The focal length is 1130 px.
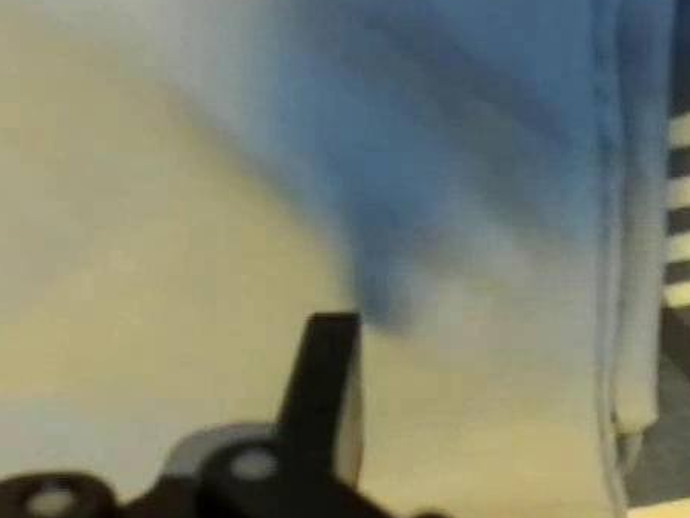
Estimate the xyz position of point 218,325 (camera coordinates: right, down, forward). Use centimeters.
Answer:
(-2.2, 1.2, 20.0)

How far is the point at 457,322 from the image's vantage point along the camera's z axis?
0.580 ft

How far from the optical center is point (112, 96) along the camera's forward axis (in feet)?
0.60

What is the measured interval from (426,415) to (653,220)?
0.05 metres

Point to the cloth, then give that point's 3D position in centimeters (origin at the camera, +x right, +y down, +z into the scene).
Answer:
(68,177), at (-4.6, -1.4, 19.6)

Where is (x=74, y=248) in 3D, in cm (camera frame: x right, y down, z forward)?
(-4.7, -0.2, 20.5)

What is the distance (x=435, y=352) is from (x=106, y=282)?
6.3cm

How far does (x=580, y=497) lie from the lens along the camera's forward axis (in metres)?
0.19

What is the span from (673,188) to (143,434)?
0.369ft

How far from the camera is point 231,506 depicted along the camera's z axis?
4.39 inches

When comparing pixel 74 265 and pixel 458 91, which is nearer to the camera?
pixel 458 91

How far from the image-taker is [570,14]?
14.9 centimetres

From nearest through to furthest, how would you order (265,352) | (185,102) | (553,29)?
1. (553,29)
2. (185,102)
3. (265,352)

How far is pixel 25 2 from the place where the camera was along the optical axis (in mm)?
178

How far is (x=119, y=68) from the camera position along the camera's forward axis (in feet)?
0.58

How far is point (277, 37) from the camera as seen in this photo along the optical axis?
0.17 m
